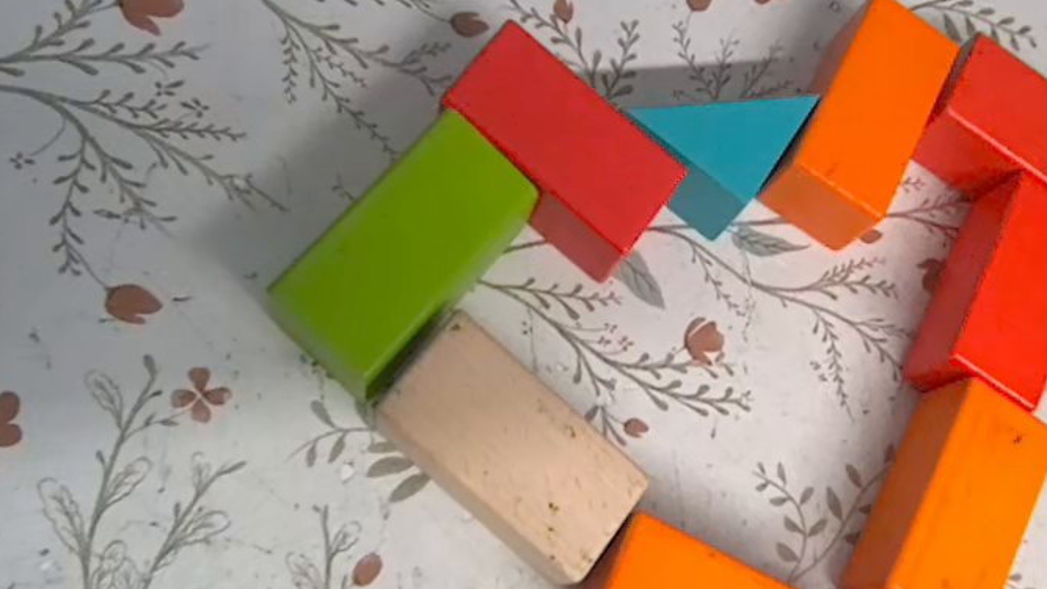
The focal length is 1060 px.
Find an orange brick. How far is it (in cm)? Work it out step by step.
Location: (969, 467)
Opposite edges: (885, 480), (1022, 539)
Apparent size = sqrt((1022 - 885)**2 + (539 - 480)**2) = 149 px
True size ~ 3.7 cm
Distance from the camera = focal length * true size / apparent size = 1060 * 3.7 / 149 = 26.3 cm
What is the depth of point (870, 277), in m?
0.311
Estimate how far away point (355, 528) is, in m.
0.256
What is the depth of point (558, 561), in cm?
24.0
